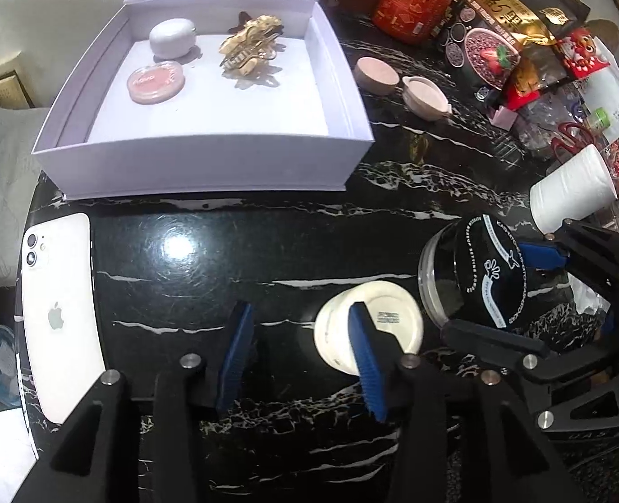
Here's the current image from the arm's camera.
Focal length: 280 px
Looking through the camera, the spot at (x=219, y=377) is about 74 millimeters away.
Of the spot at (x=482, y=311) and the spot at (x=366, y=465), nearest the camera position is the spot at (x=482, y=311).
The range from the camera to the spot at (x=324, y=195) is 207 millimeters.
Relative to the camera, the spot at (x=447, y=211) sits at a depth of 237 millimeters.
The depth of the spot at (x=254, y=173) is 169 millimeters.
Between the spot at (x=256, y=467) and the spot at (x=366, y=465), the distance is 79 millimeters.
